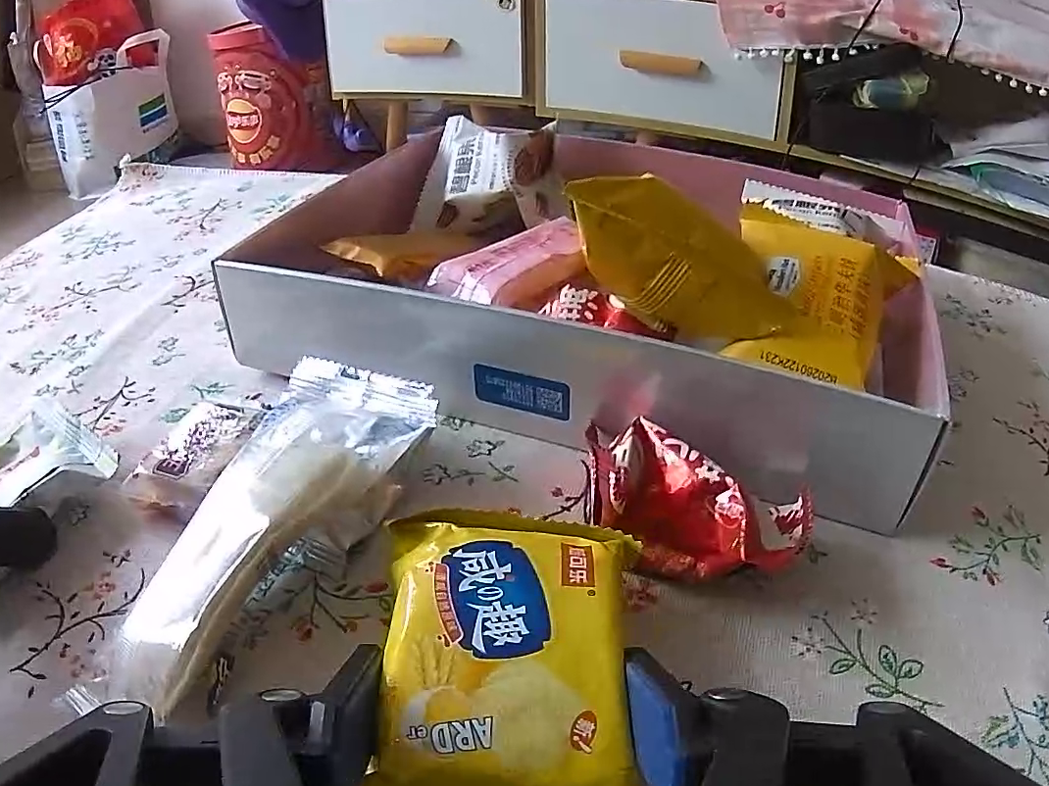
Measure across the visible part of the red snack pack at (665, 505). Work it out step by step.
Physical span ≈ 5.6 cm
Edge pixels: (593, 472), (790, 563)
Span in pixels = √((790 - 593)² + (563 - 472)²) = 217 px
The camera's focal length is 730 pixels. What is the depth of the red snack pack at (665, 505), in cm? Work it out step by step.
Depth = focal length · physical span / span in pixels = 730 · 5.6 / 217 = 18.8 cm
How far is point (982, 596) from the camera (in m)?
0.184
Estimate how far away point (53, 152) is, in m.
1.475
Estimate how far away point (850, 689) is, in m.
0.165
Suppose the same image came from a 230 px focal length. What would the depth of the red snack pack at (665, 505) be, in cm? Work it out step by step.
Depth = focal length · physical span / span in pixels = 230 · 5.6 / 217 = 5.9 cm
